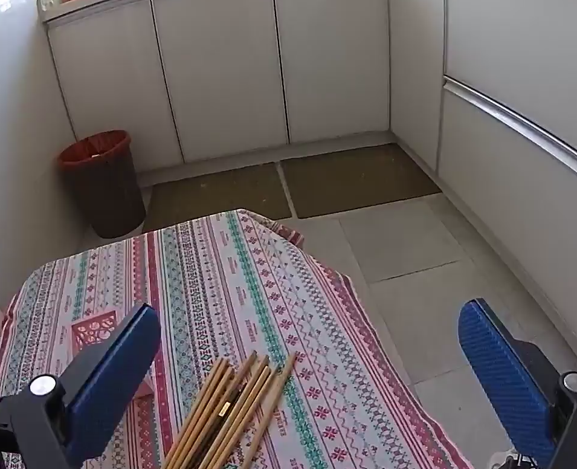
- camera to pixel column 66, row 92 distance pls
Give it in inches. Just the number.
= 43.4
- Pixel column 316, row 459 and pixel column 263, row 122: which is further from the camera?
= pixel column 263, row 122
- Estimate depth: pixel column 422, row 40. Give it in inches. Just the number.
= 37.8
- Relative to the camera, is pixel column 232, row 448 nearer than pixel column 244, row 132?
= yes
- I want to know how far pixel column 402, row 448 is from the camera. Give it in inches. Just the number.
= 13.6
- Now find how far pixel column 232, row 448 is from pixel column 244, row 132. Give it in inches. Just the number.
= 45.0
